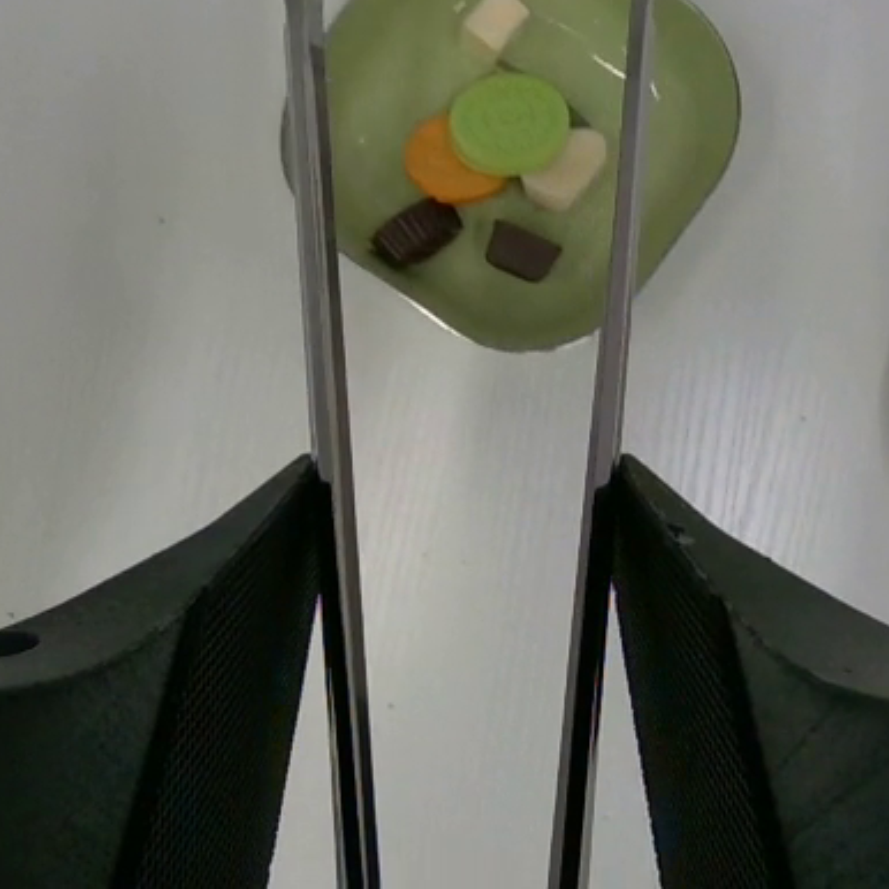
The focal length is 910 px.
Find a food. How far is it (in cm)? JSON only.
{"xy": [558, 185], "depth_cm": 32.9}
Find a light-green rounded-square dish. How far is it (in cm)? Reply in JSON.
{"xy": [399, 58], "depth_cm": 34.1}
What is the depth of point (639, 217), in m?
0.34
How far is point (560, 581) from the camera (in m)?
0.35
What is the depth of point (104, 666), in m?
0.06
